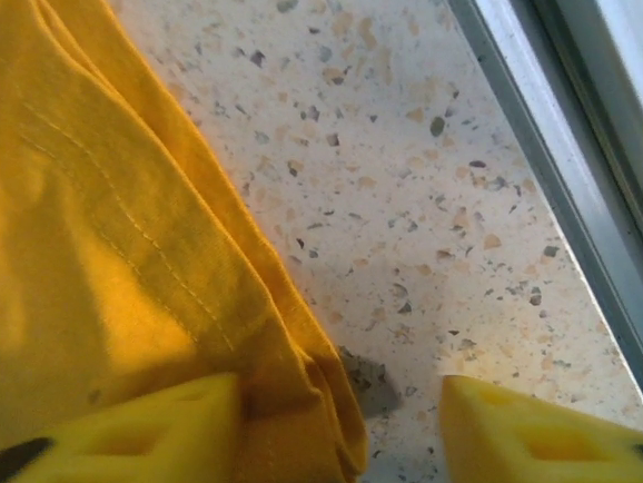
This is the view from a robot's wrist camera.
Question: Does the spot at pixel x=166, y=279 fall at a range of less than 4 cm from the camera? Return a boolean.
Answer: False

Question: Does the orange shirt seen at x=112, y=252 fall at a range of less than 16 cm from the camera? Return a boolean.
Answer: True

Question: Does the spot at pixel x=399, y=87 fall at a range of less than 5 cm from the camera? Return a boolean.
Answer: False

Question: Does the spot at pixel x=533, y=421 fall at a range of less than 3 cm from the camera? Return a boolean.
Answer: False

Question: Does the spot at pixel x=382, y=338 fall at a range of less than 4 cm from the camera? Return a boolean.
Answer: False

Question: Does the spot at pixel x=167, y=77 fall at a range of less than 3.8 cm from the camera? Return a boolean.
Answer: False

